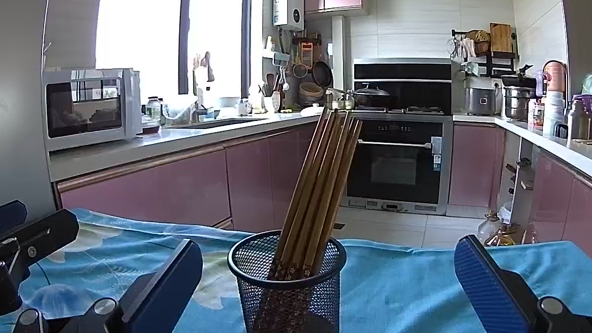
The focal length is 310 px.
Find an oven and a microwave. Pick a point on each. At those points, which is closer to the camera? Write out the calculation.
Oven: pixel (402, 159), depth ≈ 237.3 cm
Microwave: pixel (89, 107), depth ≈ 78.4 cm
Depths: 78.4 < 237.3
Closer to the camera: microwave
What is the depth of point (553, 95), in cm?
133.7
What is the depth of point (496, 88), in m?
2.461
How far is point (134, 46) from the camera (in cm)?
140.1
